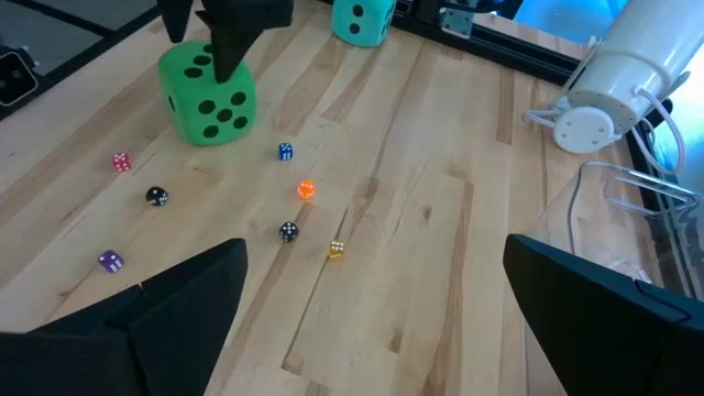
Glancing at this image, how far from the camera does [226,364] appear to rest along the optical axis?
272 mm

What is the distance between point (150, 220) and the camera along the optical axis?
329 millimetres

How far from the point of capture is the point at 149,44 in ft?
1.556

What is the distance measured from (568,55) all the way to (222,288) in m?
0.746

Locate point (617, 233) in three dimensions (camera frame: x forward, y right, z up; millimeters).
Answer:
(429, 324, -47)

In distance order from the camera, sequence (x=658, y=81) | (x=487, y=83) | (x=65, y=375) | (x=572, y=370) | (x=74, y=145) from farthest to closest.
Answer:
1. (x=487, y=83)
2. (x=658, y=81)
3. (x=74, y=145)
4. (x=572, y=370)
5. (x=65, y=375)

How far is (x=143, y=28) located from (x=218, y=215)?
332 millimetres

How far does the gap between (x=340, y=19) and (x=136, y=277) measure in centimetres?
44.6

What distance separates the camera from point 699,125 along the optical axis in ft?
1.818

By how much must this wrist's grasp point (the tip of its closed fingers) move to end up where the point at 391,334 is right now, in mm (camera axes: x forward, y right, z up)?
(199, 25, -102)

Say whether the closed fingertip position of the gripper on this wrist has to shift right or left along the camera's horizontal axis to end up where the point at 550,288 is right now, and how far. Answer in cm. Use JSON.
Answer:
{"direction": "right", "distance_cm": 4.0}

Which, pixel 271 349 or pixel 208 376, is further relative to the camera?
pixel 271 349

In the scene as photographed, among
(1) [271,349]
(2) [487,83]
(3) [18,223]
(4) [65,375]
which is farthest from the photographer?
(2) [487,83]

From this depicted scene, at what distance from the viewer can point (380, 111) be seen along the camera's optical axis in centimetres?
48.1

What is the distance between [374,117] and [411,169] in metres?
0.095

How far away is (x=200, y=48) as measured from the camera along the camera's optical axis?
353 millimetres

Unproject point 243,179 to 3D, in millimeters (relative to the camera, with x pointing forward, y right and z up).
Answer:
(375, -111, 16)

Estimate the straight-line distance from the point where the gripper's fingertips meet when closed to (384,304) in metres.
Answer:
0.229

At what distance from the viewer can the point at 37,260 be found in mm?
291

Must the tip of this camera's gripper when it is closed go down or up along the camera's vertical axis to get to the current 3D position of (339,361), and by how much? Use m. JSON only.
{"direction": "down", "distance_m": 0.115}

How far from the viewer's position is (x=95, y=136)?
0.372m

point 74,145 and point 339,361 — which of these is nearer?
point 339,361

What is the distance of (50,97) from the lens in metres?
0.390

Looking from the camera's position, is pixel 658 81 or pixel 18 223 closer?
pixel 18 223

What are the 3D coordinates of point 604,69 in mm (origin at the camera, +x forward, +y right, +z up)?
(457, 328, 162)

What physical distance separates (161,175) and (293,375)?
232mm

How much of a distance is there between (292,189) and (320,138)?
86 mm
